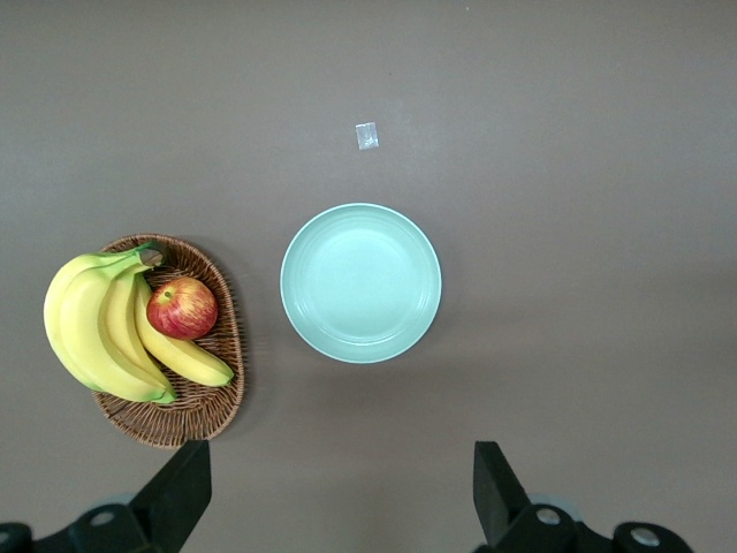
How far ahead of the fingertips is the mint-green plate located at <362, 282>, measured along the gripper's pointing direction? 16.0 inches from the fingertips.
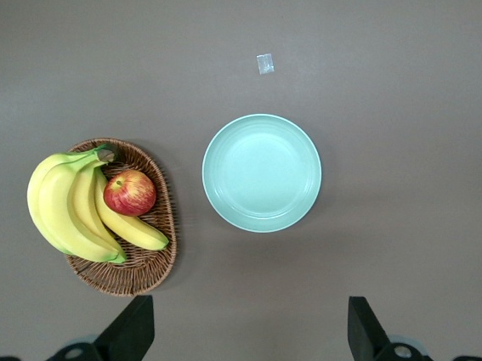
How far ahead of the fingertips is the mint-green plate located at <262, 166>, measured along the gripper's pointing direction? 15.9 inches from the fingertips.
